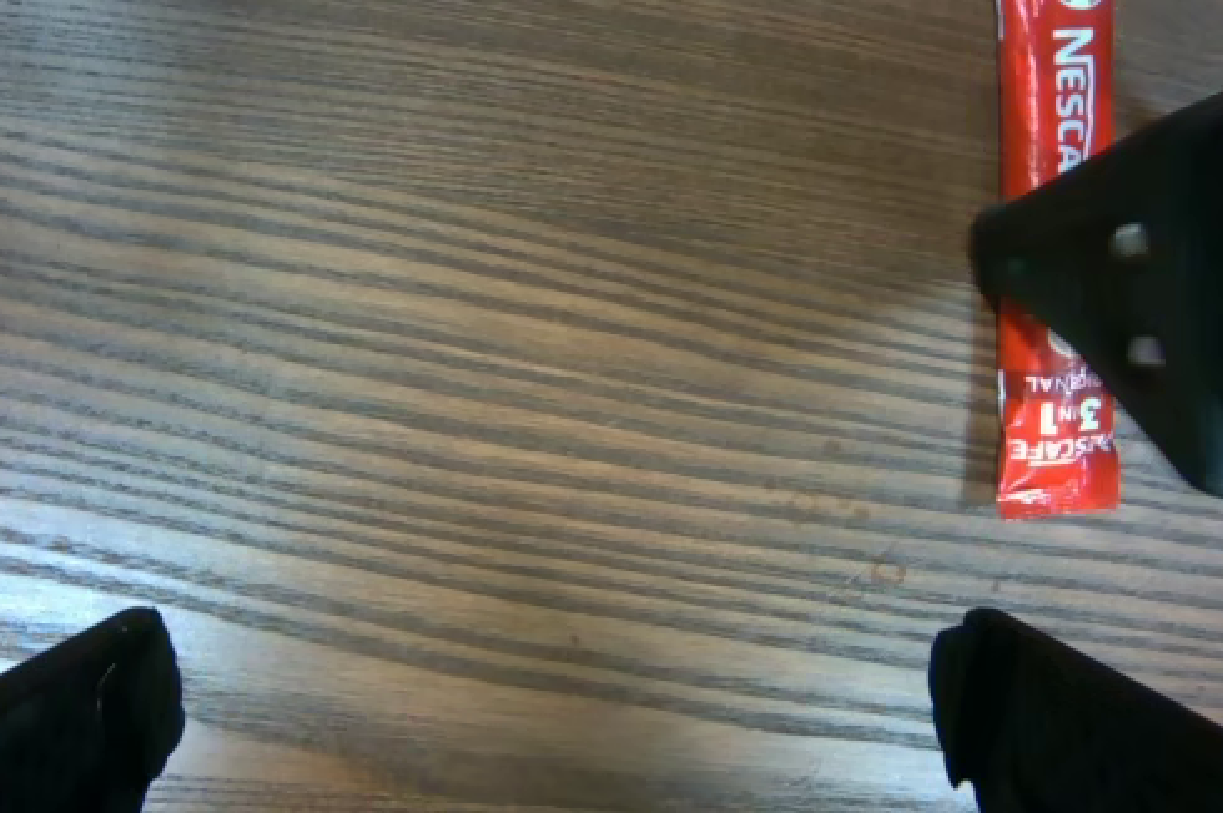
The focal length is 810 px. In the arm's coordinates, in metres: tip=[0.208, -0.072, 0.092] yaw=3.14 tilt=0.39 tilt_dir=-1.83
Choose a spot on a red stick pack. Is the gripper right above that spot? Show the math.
Red stick pack: at (1057, 28)
Where the gripper would land: (519, 468)
Error right in the image ~ 0.130 m
Error up in the image ~ 0.109 m
Image right, in the arm's axes = (cos(yaw), sin(yaw)) = (cos(3.14), sin(3.14)) = (-1.000, 0.002)
Image up, in the arm's axes = (-sin(yaw), cos(yaw)) = (-0.002, -1.000)
Move = error right * image right + error up * image up = 0.130 * (-1.000, 0.002) + 0.109 * (-0.002, -1.000) = (-0.130, -0.109) m
Goal = tip + move = (0.208, -0.072) + (-0.130, -0.109) = (0.078, -0.181) m
Distance to move = sqrt((-0.130)**2 + (-0.109)**2) = 0.170 m
Lined up (within 0.02 m)? 0.170 >= 0.02, so no
